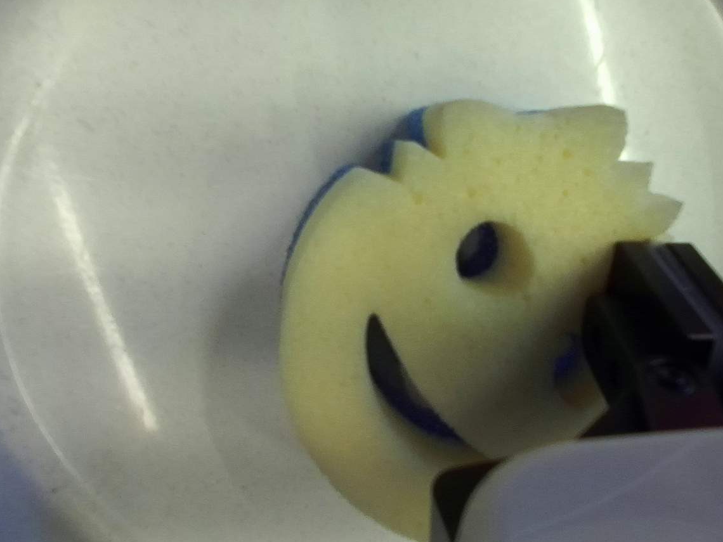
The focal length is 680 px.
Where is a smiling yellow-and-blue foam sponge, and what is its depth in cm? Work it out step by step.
Position in the image: (408, 246)
Edge pixels: (291, 417), (651, 166)
Size in the image = √((651 − 291)² + (417 − 166)²) = 439 px
Physical size ≈ 9.5 cm
Distance from the camera = focal length × physical size / size in the image = 680 × 9.5 / 439 = 14.7 cm
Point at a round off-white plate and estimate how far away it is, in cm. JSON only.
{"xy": [153, 170], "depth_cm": 16.6}
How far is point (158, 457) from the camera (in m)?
0.183
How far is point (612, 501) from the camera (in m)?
0.072
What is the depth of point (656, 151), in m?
0.190
